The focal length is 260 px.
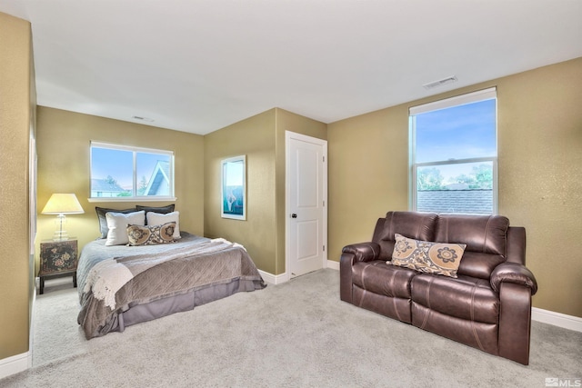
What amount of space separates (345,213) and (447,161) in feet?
5.34

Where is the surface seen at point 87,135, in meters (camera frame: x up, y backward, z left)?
(0.89, -3.92, 3.11)

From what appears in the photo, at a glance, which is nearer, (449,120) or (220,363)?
(220,363)

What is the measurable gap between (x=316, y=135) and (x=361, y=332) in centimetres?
295

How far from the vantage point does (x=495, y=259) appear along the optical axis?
2.39 m

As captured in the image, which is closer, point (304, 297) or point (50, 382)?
point (50, 382)

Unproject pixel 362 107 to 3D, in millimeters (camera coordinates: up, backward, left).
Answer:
(1235, -3658, -1021)

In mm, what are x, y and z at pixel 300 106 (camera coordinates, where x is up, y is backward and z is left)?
(1232, -3611, -135)

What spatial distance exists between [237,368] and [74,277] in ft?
9.99

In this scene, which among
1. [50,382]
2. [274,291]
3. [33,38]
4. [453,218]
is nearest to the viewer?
[50,382]

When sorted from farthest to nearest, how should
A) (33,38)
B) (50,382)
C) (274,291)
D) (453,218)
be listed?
(274,291) > (453,218) > (33,38) > (50,382)

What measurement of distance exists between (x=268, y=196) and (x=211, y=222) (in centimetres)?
181

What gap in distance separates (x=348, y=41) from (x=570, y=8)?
1.47 meters

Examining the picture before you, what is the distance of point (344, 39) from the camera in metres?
2.07

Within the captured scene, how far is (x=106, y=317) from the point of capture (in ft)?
7.42

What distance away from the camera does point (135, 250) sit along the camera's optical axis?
3184 mm

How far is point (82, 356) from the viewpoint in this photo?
195 cm

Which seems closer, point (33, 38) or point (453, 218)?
point (33, 38)

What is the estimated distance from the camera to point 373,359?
1.92 metres

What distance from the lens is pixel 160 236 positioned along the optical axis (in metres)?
3.60

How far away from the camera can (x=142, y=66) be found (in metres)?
2.48

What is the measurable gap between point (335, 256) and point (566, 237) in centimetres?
274

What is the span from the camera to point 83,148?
3883mm
